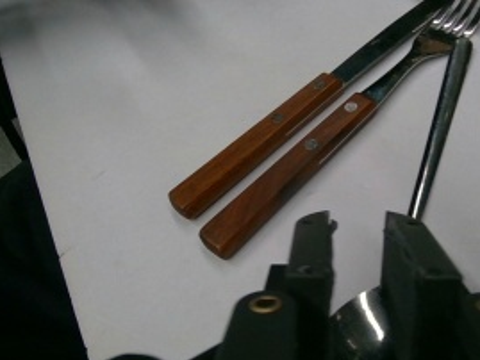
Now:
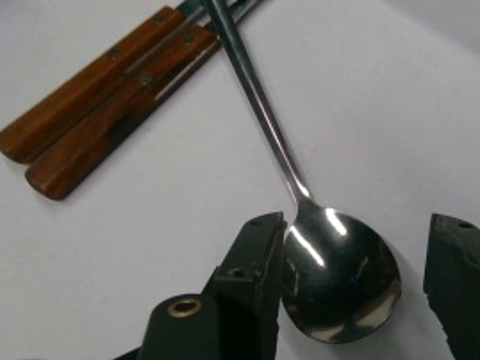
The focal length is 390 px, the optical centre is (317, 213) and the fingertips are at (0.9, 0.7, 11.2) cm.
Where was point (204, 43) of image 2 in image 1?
[364, 110]
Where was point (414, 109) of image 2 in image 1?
out of view
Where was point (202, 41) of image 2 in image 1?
[363, 109]
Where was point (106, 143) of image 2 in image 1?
[273, 205]
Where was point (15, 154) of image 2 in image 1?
[187, 210]
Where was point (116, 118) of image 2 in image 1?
[286, 180]
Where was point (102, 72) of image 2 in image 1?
[267, 134]
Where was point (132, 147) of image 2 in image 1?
[295, 209]
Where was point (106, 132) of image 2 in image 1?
[275, 194]
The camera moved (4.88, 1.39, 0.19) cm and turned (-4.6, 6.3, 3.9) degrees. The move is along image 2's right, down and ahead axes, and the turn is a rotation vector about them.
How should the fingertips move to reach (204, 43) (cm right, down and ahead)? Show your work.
In image 1: (364, 110)
Lens distortion: small
Without the rotation = (364, 110) rotated by (4.6, -6.3, -3.9) degrees = (313, 75)
Parallax in x = 313 - 204 = 109 px
Pixels from centre = 313 - 317 = -4 px
Depth = (focal length * move right - pixels from centre * move ahead) / parallax = (390 * 4.88 - (-4) * 0.19) / 109 = (1903.2 - (-0.76)) / 109 = 1903.96 / 109 = 17.5 cm
Right of the camera = (x - centre x) * depth / focal length = (204 - 317) * 17.5 / 390 = -5.1 cm
Down from the camera = (y - centre y) * depth / focal length = (43 - 213) * 17.5 / 390 = -7.6 cm
From the fingertips = (right, down, depth) - fingertips = (-5.1, -7.6, 17.5) - (0.9, 0.7, 11.2) = (-6.0, -8.3, 6.3) cm
Is that point where the fingertips would close? no
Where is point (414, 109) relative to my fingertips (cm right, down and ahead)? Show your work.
In image 1: out of view, so can't triangulate
Depth ~ 15.0 cm
Right of the camera = (x - centre x) * depth / focal length = (414 - 317) * 15.0 / 390 = 3.7 cm
Down from the camera = (y - centre y) * depth / focal length = (109 - 213) * 15.0 / 390 = -4.0 cm
From the fingertips = (right, down, depth) - fingertips = (3.7, -4.0, 15.0) - (0.9, 0.7, 11.2) = (2.8, -4.7, 3.8) cm
Is that point where the fingertips would close? no
